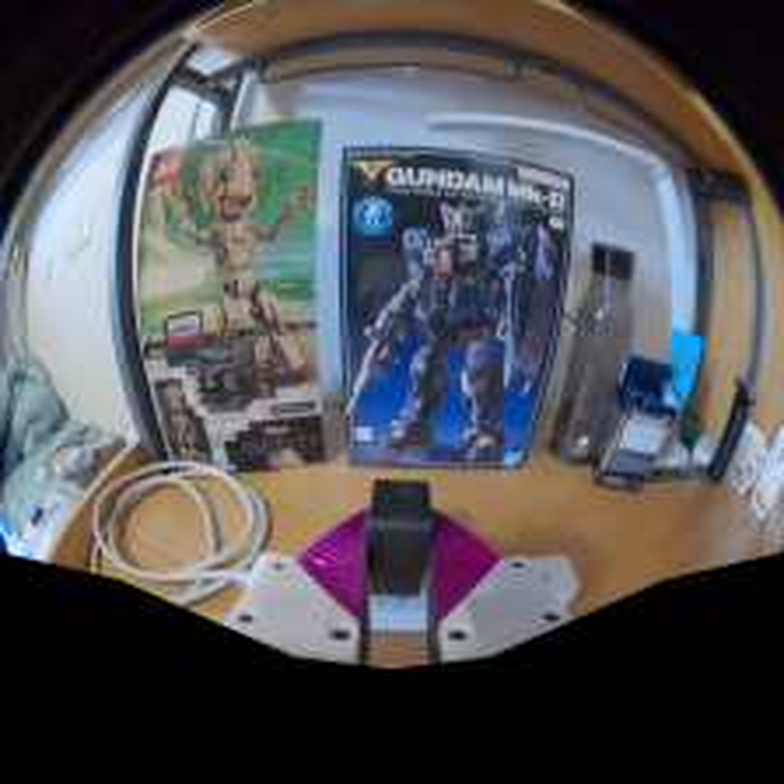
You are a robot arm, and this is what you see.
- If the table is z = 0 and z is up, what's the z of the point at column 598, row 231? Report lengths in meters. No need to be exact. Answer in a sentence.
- Measured up from the table, the point at column 598, row 231 is at 0.30 m.
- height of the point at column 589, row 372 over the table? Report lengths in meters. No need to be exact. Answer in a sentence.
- Measured up from the table, the point at column 589, row 372 is at 0.12 m.
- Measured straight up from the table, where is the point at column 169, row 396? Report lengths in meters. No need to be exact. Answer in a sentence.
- Relative to the table, the height of the point at column 169, row 396 is 0.09 m.
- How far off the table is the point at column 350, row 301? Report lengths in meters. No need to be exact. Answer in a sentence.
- The point at column 350, row 301 is 0.17 m above the table.
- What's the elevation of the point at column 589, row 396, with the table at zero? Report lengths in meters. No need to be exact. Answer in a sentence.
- Measured up from the table, the point at column 589, row 396 is at 0.09 m.
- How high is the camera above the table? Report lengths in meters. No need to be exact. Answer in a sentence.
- The camera is 0.21 m above the table.
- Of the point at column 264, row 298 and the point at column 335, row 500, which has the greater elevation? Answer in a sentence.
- Of the point at column 264, row 298 and the point at column 335, row 500, the point at column 264, row 298 is higher.
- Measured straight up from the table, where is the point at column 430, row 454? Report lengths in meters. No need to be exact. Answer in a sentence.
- Relative to the table, the height of the point at column 430, row 454 is 0.02 m.
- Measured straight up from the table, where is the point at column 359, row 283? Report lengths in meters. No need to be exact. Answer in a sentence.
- Measured up from the table, the point at column 359, row 283 is at 0.19 m.
